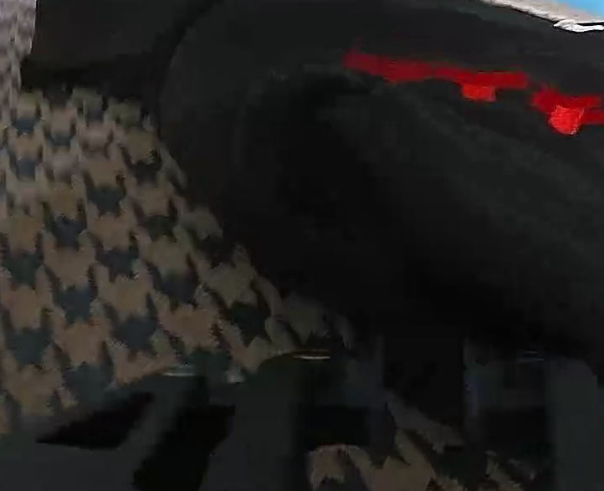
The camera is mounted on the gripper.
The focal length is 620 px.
Input: Tell me the distance from the viewpoint to the point at (106, 360). [centimetres]
Output: 16.9 centimetres
Input: How far is the point at (229, 329) from where the picture was taken? [centimetres]
Output: 18.2 centimetres
Input: Is the point at (274, 308) or the point at (360, 470) the nearer one?
Output: the point at (360, 470)
Input: what depth is the point at (555, 59) at
[centimetres]
Output: 29.7 centimetres
Input: Can you tell how far the point at (399, 44) is from the camera? [centimetres]
Output: 30.9 centimetres
Input: Tell me the distance from the viewpoint to the point at (144, 77). [centimetres]
Output: 27.0 centimetres
Input: The point at (106, 360) to the point at (229, 329), how far? [centimetres]
Output: 3.7 centimetres
